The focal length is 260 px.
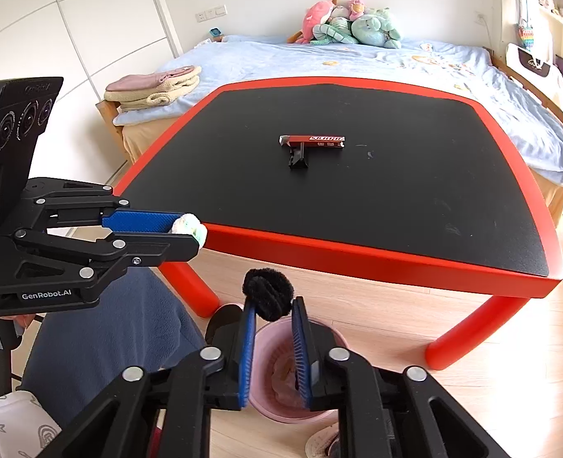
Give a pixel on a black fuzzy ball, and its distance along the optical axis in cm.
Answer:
(268, 294), 10.9 cm

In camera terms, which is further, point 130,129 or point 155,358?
point 130,129

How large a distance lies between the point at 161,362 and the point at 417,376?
34.0 cm

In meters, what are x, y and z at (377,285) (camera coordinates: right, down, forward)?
(0.281, 0.160, 0.692)

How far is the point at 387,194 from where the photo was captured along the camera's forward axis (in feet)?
0.911

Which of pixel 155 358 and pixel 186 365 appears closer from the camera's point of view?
pixel 186 365

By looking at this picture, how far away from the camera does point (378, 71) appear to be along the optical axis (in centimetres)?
75.0

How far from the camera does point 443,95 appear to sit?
45.1cm

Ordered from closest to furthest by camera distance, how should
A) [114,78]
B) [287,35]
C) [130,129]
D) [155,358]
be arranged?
[155,358] → [130,129] → [114,78] → [287,35]

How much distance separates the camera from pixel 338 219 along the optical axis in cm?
26.5

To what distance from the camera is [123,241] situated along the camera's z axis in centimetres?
11.7

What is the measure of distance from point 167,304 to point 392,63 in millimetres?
1140

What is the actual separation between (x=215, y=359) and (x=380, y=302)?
0.677 m

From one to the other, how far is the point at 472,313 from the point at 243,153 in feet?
1.656

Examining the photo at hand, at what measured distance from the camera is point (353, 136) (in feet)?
1.195

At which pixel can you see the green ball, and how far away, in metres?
[189,226], 0.148 metres

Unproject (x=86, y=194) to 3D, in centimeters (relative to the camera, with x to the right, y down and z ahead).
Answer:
(-14.1, -2.7, 14.5)

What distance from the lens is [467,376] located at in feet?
1.501

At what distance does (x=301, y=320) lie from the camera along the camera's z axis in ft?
0.316
